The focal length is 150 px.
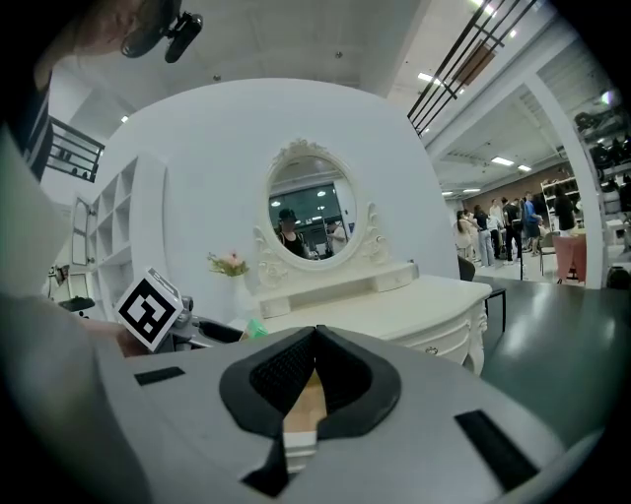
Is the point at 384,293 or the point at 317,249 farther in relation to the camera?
the point at 317,249

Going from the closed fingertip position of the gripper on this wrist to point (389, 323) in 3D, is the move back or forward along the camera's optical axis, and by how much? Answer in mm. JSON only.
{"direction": "forward", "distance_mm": 235}

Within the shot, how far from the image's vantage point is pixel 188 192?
73.1 cm

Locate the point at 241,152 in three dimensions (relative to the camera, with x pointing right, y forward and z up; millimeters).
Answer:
(-446, 729, 602)

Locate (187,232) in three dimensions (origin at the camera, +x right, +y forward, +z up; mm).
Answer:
(-768, 725, 122)

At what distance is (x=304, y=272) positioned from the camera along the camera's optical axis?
0.698 metres

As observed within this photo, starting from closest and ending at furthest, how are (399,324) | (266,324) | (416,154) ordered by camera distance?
(399,324)
(266,324)
(416,154)

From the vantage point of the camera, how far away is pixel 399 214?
0.729 meters

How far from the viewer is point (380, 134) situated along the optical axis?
2.470ft

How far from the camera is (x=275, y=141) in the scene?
0.729 metres

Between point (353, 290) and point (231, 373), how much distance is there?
0.652 m

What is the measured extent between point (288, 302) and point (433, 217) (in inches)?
36.60

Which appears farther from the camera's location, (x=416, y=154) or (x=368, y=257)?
(x=416, y=154)

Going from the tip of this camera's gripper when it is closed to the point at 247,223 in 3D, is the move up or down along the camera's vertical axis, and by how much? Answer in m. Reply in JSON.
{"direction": "up", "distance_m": 0.204}

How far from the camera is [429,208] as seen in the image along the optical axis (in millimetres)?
744

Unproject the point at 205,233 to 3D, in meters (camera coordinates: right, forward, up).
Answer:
(-0.623, 0.723, 0.110)

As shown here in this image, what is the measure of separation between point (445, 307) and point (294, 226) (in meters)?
0.684

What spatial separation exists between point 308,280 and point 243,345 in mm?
628

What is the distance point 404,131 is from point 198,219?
1454mm

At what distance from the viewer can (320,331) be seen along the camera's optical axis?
9.4cm

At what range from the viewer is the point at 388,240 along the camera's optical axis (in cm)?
71.9

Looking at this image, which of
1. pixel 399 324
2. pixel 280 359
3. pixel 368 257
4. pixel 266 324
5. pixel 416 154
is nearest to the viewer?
pixel 280 359

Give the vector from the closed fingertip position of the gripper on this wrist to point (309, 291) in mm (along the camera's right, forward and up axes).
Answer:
(-23, 514, -112)

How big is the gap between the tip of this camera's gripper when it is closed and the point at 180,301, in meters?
0.184

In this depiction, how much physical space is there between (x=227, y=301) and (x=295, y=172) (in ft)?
2.587

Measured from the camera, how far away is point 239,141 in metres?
0.731

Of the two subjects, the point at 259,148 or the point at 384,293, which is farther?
the point at 259,148
